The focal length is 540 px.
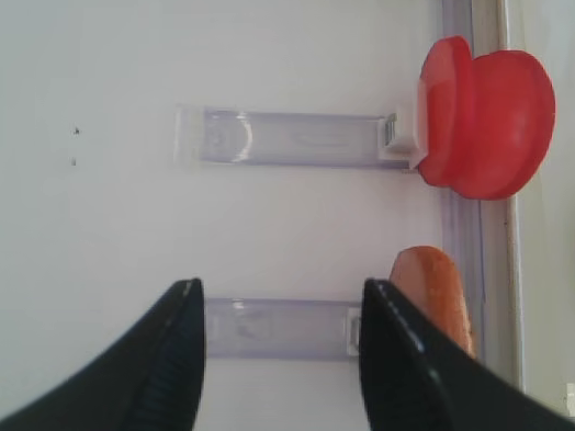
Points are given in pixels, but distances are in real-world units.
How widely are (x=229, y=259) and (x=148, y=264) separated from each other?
0.047m

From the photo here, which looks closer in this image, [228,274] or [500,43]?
[228,274]

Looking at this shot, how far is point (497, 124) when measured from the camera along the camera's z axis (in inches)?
10.49

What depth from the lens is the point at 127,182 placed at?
32.3 cm

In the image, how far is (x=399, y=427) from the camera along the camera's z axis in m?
0.093

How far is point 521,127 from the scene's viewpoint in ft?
0.857

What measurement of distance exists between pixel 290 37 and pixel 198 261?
15.4cm

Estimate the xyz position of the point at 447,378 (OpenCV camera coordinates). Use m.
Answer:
(0.023, 0.023, 0.080)

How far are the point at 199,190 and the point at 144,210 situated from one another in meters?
0.034

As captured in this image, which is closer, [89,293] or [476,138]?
[476,138]

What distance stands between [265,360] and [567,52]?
0.274 m

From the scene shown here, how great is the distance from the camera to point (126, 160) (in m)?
0.324

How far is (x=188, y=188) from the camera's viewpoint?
32.4cm

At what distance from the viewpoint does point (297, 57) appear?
0.340m

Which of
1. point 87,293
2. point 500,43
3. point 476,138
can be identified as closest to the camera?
point 476,138

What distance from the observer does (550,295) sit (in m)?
0.327

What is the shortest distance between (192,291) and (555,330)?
28.3cm

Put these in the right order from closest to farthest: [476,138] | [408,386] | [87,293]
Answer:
[408,386] < [476,138] < [87,293]

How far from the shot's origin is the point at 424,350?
0.291ft

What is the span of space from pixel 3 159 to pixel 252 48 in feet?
0.545

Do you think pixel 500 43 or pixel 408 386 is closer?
pixel 408 386

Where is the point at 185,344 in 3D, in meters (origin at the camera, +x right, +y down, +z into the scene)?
(-0.018, 0.023, 0.099)

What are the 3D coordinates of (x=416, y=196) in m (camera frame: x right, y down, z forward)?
(0.079, -0.012, 0.331)
